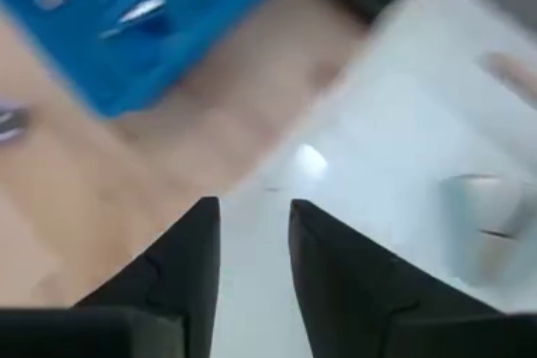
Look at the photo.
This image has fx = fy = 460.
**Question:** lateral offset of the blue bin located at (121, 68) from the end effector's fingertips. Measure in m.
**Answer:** 0.067 meters left.

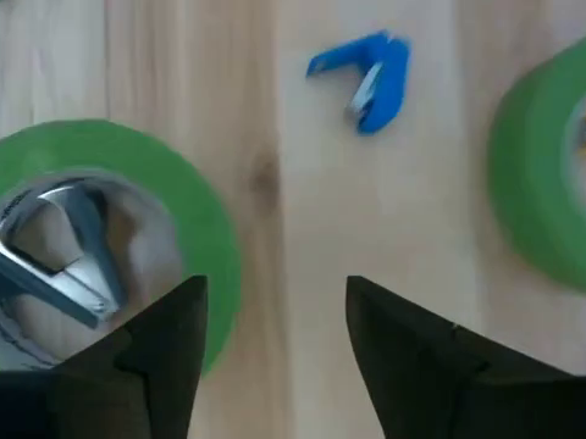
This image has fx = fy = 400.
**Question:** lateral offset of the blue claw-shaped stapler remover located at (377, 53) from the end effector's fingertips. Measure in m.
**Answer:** 0.047 meters right.

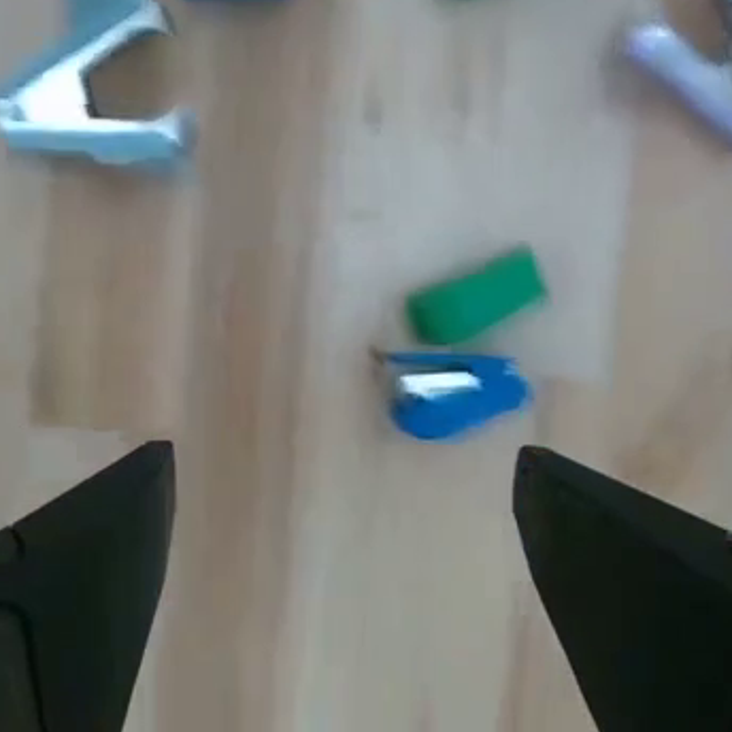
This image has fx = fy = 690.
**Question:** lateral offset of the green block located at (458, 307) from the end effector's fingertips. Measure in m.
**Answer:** 0.038 meters right.

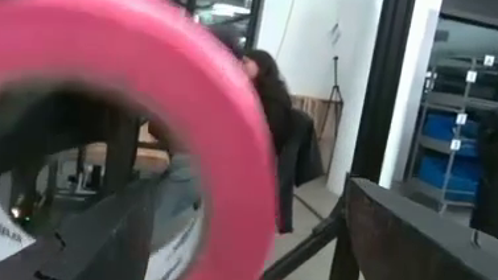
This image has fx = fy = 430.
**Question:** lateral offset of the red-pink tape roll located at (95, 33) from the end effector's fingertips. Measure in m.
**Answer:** 0.038 meters left.

